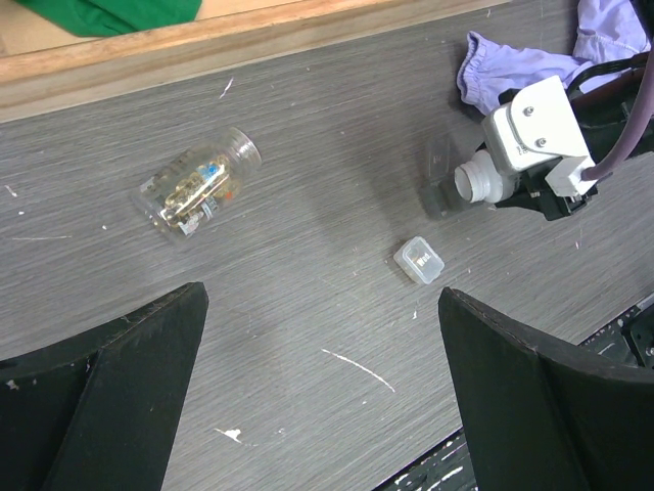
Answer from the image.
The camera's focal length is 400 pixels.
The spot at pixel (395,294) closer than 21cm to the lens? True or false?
False.

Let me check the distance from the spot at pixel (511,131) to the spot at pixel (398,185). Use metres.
0.162m

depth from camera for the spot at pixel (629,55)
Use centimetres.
Its depth is about 48.4cm.

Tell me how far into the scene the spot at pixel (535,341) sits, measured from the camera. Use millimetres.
The camera is 93mm from the spot at pixel (535,341).

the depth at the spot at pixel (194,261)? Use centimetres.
The depth is 32.3cm.

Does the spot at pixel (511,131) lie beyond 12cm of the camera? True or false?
True.

